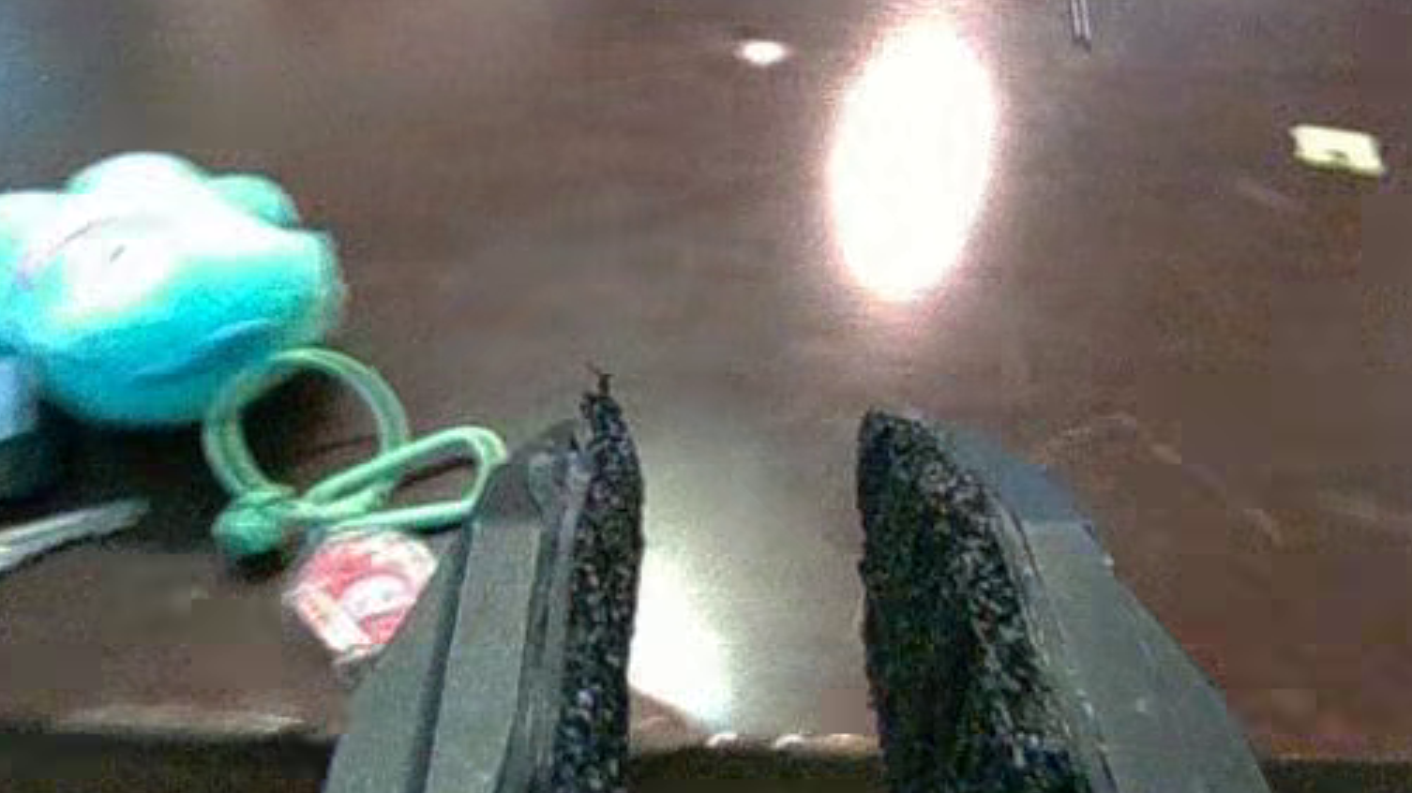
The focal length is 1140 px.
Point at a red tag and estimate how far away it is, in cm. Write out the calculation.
Pixel: (369, 589)
Opposite edges: (310, 632), (413, 540)
Size in pixels = sqrt((413 - 310)^2 + (632 - 540)^2) = 138 px
Physical size ≈ 2.5 cm
Depth = focal length * physical size / size in pixels = 1140 * 2.5 / 138 = 20.7 cm
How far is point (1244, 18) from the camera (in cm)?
43.6
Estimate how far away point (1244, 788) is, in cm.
6.6
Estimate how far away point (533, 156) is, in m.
0.353
